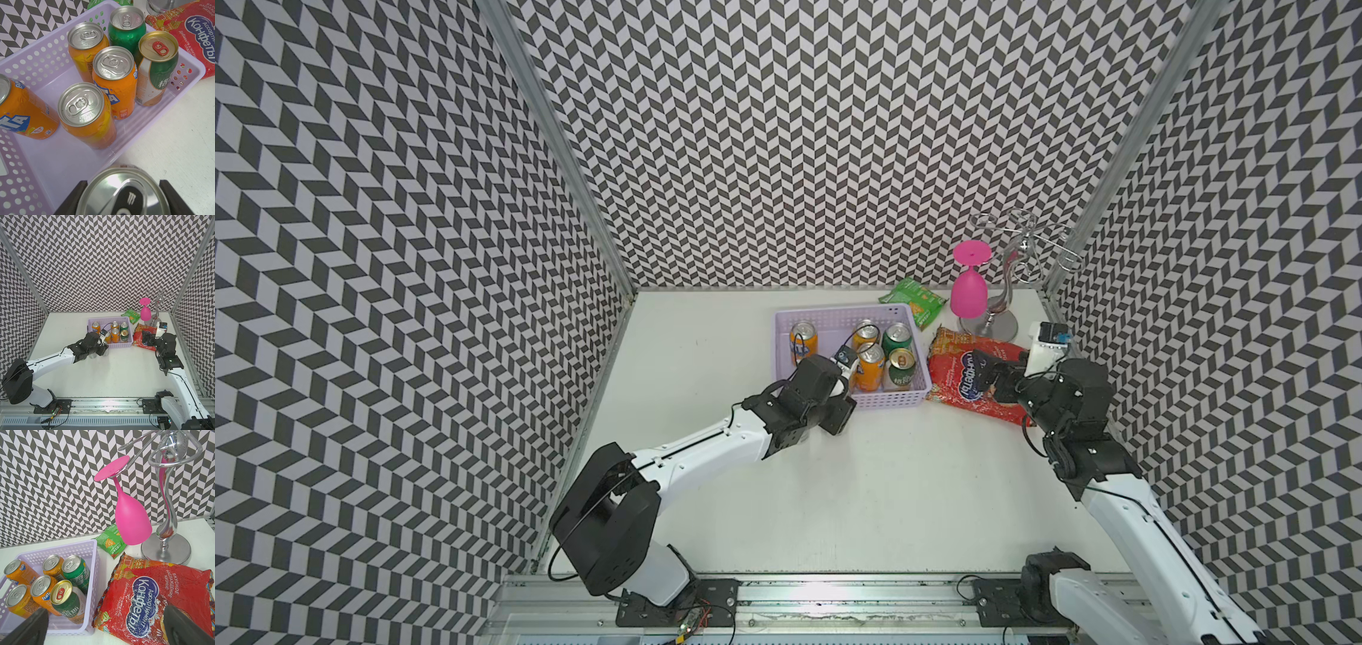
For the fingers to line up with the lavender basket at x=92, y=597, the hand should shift 18 mm to the left.
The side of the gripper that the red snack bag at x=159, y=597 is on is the right.
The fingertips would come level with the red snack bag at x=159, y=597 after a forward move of 128 mm.
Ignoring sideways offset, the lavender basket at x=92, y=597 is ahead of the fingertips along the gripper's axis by 147 mm.
